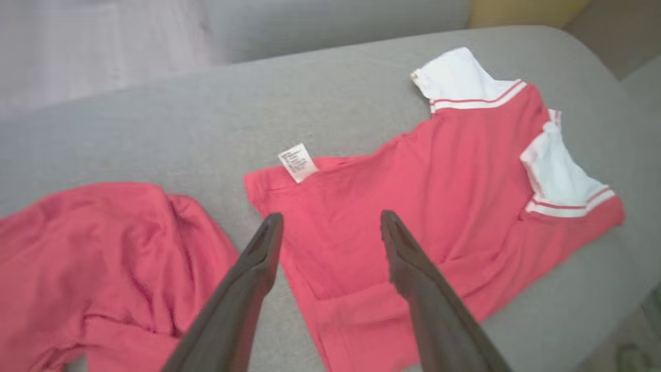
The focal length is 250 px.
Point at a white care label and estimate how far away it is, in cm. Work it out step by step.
Pixel: (295, 158)
Edge pixels: (289, 149), (306, 177)
Apparent size = √((306 - 289)² + (177 - 149)²) = 33 px
Actual size ≈ 3.1 cm
Depth = focal length × actual size / apparent size = 250 × 3.1 / 33 = 23.5 cm
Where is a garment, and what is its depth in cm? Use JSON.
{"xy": [499, 204], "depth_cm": 27.6}
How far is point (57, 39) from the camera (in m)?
0.702
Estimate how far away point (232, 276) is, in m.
0.074
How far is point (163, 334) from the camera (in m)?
0.179
